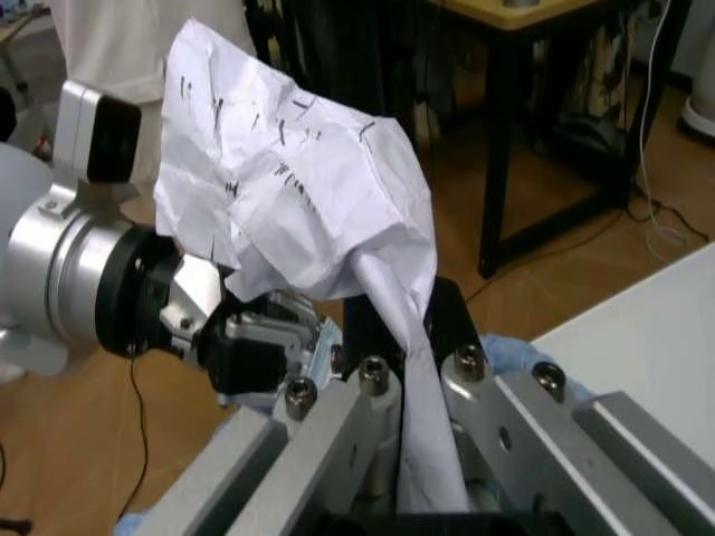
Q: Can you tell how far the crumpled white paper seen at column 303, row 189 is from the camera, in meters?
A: approx. 0.110 meters
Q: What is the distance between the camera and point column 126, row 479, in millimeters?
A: approx. 1124 millimeters
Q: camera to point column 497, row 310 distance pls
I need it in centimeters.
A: approx. 129.4 centimeters
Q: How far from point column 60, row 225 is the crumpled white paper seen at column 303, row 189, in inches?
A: approx. 7.9 inches
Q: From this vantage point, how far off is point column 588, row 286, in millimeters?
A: approx. 1304 millimeters
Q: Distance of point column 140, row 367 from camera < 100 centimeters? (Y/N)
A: N
